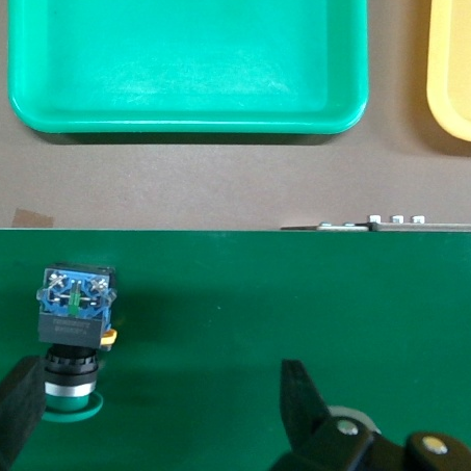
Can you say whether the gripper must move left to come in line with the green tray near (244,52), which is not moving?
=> no
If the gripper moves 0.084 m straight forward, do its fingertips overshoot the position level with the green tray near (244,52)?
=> no
